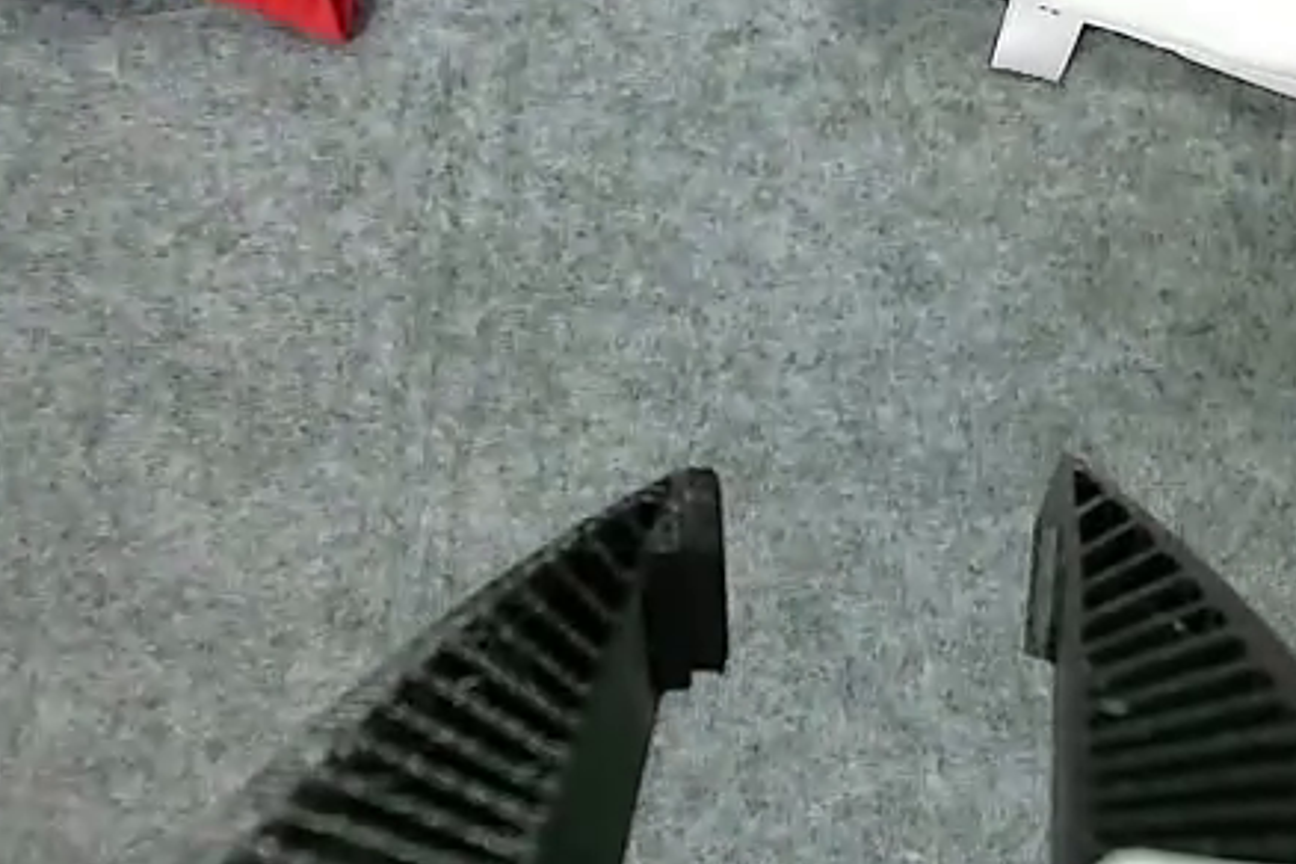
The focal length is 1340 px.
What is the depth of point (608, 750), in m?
0.105
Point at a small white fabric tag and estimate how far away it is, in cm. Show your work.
Location: (1034, 45)
Edge pixels: (1002, 32), (1070, 52)
Size in the image = sqrt((1070 - 1002)**2 + (52 - 32)**2) = 71 px
Actual size ~ 1.4 cm
Depth = focal length * actual size / size in the image = 1340 * 1.4 / 71 = 26.4 cm
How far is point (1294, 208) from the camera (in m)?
0.261
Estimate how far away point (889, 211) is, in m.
0.265
